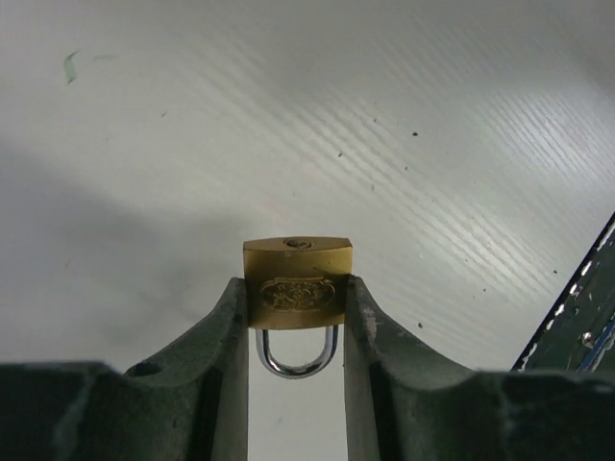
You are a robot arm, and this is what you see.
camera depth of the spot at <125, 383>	34 millimeters
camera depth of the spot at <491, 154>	229 millimeters
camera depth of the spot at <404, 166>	211 millimeters
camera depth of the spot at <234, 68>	169 millimeters
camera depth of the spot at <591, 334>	304 millimeters
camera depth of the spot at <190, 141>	170 millimeters
